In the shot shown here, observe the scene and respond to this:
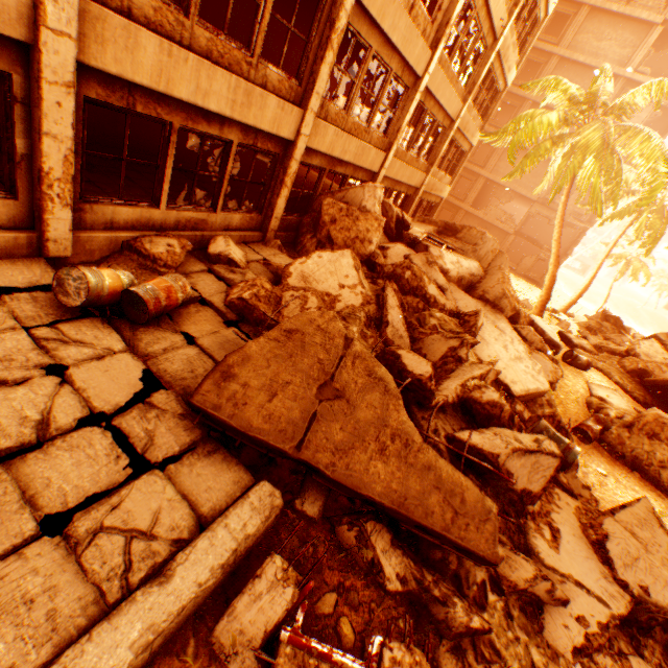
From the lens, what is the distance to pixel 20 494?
108 inches

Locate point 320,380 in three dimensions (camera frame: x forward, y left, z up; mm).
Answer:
(4273, 167, -594)

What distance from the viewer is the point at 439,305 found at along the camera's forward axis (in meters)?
8.61

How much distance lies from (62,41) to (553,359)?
13.7 m

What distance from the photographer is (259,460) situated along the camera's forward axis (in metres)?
4.09

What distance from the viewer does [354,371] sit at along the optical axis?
4.49 meters

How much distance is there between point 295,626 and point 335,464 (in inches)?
55.4

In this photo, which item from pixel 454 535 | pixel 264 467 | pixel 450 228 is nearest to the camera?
pixel 454 535

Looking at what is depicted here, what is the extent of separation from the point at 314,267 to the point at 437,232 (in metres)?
9.58

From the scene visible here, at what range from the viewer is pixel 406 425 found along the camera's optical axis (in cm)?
423

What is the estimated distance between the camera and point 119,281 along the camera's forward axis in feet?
15.7

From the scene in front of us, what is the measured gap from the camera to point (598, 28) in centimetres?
2464

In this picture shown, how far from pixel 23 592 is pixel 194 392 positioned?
74.4 inches

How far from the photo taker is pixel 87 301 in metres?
4.33

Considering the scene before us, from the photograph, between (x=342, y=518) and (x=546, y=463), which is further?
(x=546, y=463)

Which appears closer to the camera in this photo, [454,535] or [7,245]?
[454,535]

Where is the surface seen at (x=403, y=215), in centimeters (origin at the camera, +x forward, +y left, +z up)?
(1229, -255, 436)

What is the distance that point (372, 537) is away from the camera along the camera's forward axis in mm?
3725

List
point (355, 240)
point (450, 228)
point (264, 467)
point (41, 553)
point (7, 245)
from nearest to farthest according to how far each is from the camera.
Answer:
point (41, 553) → point (264, 467) → point (7, 245) → point (355, 240) → point (450, 228)

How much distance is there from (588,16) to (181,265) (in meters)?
36.0

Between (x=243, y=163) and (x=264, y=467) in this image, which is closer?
(x=264, y=467)

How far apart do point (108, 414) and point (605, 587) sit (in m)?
6.77

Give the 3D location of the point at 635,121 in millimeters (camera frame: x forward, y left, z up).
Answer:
(24828, -22384, 15789)
